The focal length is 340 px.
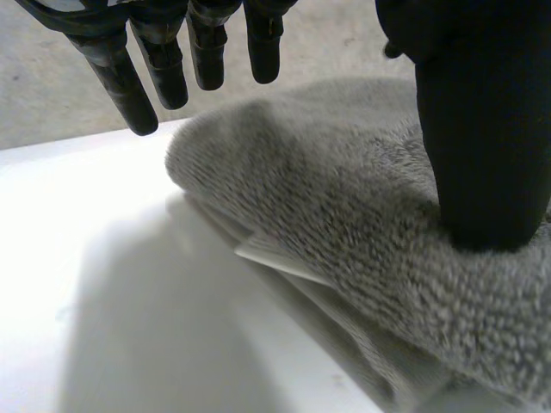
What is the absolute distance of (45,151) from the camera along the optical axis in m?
0.56

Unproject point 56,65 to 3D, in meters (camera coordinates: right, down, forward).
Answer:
(-0.347, -0.227, 0.528)

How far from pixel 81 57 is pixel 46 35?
5.1cm

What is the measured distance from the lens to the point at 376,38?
0.78 metres

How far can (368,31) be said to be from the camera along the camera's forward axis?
0.77 m

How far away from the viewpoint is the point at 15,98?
51.5 centimetres

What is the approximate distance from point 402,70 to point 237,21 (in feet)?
1.45

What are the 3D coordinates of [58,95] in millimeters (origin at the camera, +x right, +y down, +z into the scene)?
(-351, -183, 539)

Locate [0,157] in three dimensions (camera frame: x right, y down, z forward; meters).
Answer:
(-0.431, -0.082, 0.524)

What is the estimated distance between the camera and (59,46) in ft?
1.72

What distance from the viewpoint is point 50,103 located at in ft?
1.76

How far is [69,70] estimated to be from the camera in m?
0.54

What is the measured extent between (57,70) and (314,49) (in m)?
0.49

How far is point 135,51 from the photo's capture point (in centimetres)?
56.9

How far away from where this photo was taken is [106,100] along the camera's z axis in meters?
0.57
